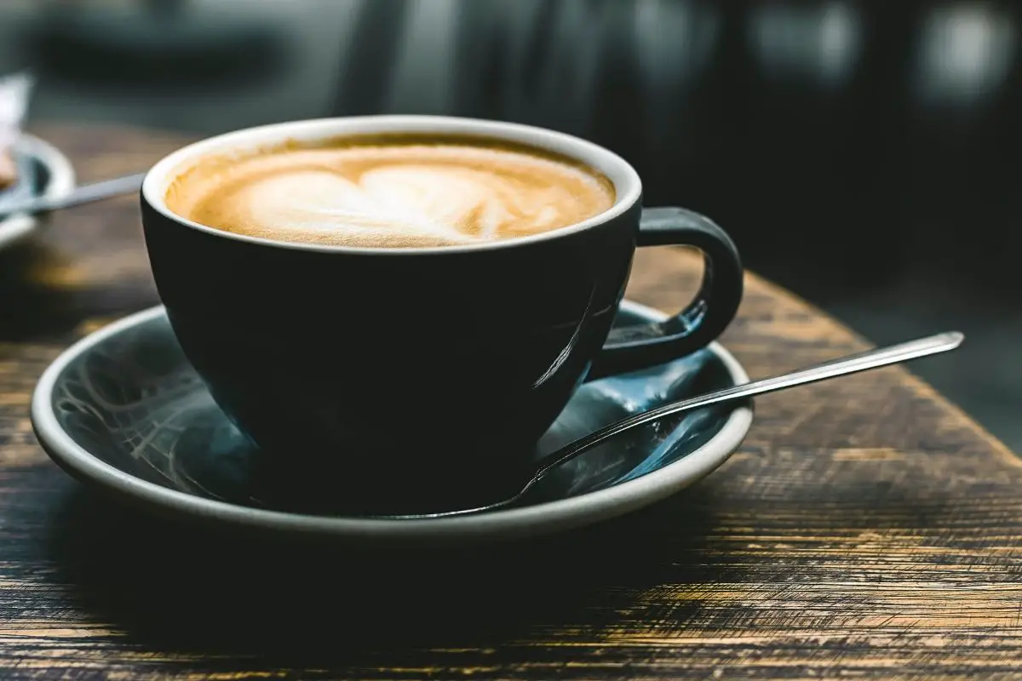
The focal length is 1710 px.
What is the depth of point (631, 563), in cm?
33.3
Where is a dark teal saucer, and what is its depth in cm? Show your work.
Pixel: (226, 480)
Opposite edges: (37, 434), (726, 454)
Size in pixels = √((726 − 37)² + (454 − 434)²) = 689 px
Actual size ≈ 14.4 cm
Depth = focal length × actual size / size in pixels = 1710 × 14.4 / 689 = 35.7 cm
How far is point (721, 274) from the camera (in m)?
0.380
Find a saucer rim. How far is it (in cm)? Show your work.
Pixel: (363, 525)
Opposite edges: (41, 443), (720, 464)
Size in pixels = √((720 − 41)² + (464 − 443)²) = 679 px
Actual size ≈ 12.3 cm
Depth = focal length × actual size / size in pixels = 1710 × 12.3 / 679 = 31.0 cm
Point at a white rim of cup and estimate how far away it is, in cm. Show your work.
Pixel: (383, 127)
Opposite edges: (150, 172), (637, 175)
Size in pixels = √((637 − 150)² + (175 − 172)²) = 487 px
Actual size ≈ 11.6 cm
Depth = focal length × actual size / size in pixels = 1710 × 11.6 / 487 = 40.7 cm
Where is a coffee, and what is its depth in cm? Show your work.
Pixel: (392, 190)
Opposite edges: (168, 193), (612, 190)
Size in pixels = √((612 − 168)² + (193 − 190)²) = 444 px
Actual size ≈ 10.1 cm
Depth = focal length × actual size / size in pixels = 1710 × 10.1 / 444 = 38.9 cm
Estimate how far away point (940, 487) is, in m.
0.368
